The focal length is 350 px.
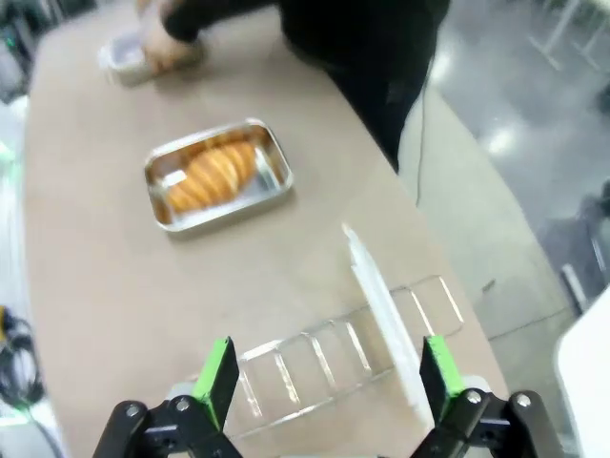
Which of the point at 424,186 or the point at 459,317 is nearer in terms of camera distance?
the point at 459,317

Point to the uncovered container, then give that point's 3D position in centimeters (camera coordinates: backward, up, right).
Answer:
(274,196), at (-44.2, 5.4, -4.0)

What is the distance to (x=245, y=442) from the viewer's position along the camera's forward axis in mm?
356

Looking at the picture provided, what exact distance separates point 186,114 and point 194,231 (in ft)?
0.726

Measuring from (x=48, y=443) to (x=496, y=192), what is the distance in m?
1.967

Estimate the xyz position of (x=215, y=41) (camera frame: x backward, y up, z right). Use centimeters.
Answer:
(-61.8, 40.5, -18.5)

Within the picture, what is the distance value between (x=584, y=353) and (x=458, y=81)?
6.526ft

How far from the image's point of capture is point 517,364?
49.41 inches

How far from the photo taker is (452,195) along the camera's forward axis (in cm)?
157.2

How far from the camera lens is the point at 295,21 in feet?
1.849

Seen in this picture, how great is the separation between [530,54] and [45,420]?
3.472 metres

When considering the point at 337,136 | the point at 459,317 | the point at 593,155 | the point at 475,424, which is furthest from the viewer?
the point at 593,155

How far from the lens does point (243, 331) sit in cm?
40.7

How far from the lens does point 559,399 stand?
1199mm

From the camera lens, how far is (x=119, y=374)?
0.374m

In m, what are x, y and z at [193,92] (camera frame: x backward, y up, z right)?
(-0.555, 0.259, -0.200)

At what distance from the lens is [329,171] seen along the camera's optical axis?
19.72 inches

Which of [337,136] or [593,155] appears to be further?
[593,155]
